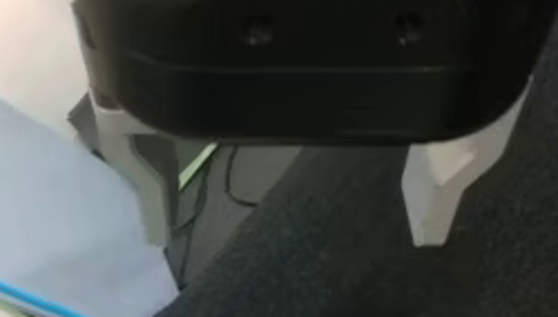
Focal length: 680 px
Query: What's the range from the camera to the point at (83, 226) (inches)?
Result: approximately 40.9 inches
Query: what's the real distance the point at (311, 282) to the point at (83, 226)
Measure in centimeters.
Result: approximately 44.8 centimeters
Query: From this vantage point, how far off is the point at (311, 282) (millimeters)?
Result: approximately 747 millimeters
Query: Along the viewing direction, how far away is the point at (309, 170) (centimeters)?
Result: approximately 85.5 centimeters
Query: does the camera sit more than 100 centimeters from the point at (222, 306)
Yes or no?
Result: no
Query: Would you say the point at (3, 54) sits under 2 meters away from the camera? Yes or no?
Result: yes
